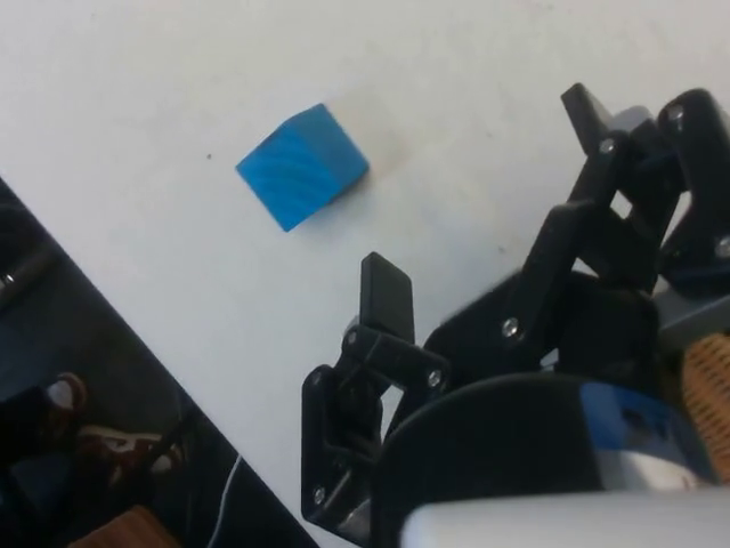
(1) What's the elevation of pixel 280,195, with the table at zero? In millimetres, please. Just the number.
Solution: 51
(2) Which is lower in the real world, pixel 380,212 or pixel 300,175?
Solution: pixel 380,212
